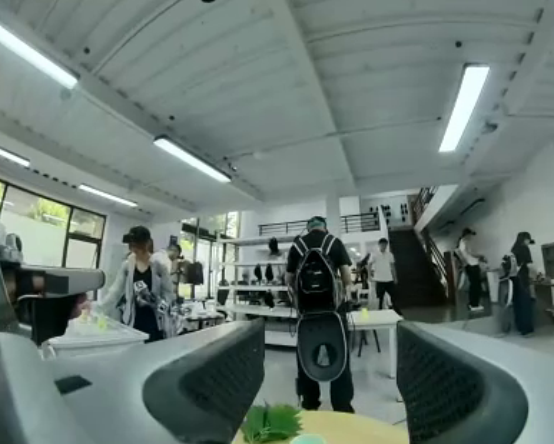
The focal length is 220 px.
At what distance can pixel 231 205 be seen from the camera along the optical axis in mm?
4757

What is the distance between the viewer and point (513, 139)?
1762 millimetres

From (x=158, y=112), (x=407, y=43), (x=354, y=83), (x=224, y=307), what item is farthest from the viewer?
(x=224, y=307)

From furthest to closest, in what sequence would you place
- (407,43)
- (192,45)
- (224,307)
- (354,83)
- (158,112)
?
(224,307)
(158,112)
(354,83)
(192,45)
(407,43)

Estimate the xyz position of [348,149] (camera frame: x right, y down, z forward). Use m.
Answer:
(0.966, -1.015, 2.780)

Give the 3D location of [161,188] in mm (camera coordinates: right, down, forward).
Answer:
(-2355, -658, 4258)

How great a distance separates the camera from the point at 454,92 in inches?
58.80

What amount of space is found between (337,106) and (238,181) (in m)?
2.22

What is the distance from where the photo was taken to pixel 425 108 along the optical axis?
180.6 cm

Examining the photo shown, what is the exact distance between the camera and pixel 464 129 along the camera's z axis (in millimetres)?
1462

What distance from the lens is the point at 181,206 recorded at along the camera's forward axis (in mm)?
4875

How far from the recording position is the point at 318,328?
136.9 centimetres

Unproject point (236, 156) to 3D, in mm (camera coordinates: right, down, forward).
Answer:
(-602, -943, 3134)

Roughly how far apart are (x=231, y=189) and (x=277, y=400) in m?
3.52

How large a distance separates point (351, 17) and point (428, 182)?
2.94 m

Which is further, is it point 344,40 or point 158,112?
point 158,112

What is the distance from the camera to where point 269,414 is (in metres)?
0.47

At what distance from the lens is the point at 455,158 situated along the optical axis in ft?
8.42

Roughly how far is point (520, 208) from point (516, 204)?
0.443ft

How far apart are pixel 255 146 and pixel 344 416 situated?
291.2 centimetres

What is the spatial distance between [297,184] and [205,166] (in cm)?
179.5

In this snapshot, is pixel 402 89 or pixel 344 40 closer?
pixel 344 40
